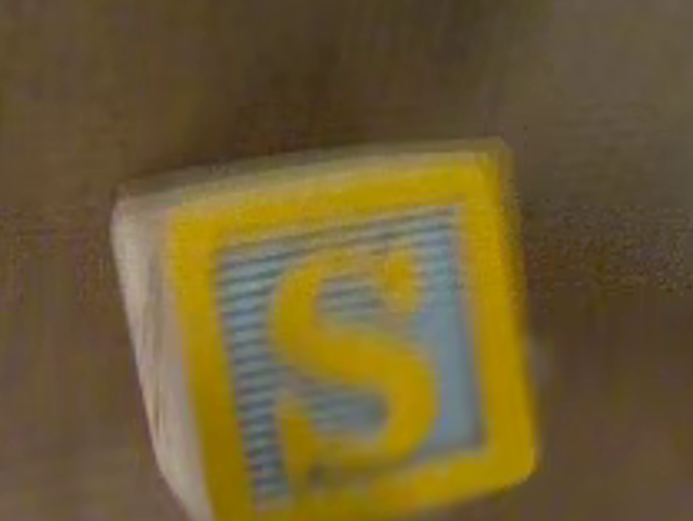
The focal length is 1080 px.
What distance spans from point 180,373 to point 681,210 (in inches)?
3.01

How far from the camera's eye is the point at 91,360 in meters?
0.12

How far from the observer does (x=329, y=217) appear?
0.293ft

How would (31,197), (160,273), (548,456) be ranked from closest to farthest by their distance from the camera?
(160,273) < (31,197) < (548,456)

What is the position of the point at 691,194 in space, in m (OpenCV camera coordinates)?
(0.044, -0.009, 0.138)

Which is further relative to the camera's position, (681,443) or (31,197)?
(681,443)

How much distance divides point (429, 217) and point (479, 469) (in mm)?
23

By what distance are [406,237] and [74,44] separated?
1.76 inches

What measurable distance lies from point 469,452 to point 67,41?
0.194 feet

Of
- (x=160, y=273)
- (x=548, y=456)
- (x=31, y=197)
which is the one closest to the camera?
(x=160, y=273)

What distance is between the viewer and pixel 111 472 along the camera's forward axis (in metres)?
0.12

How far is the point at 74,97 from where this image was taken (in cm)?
11.3

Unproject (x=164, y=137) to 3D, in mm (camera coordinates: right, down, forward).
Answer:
(-20, -13, 116)

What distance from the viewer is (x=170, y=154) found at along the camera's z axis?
0.12 metres

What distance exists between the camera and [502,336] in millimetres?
94

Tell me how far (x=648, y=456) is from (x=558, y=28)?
56 millimetres

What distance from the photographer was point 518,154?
0.13 m

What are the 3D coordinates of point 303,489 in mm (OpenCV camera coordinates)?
(-4, 19, 90)

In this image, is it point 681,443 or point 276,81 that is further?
point 681,443

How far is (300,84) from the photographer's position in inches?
4.76

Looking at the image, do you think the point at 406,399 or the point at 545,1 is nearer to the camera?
the point at 406,399

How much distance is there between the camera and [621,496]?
0.14 meters
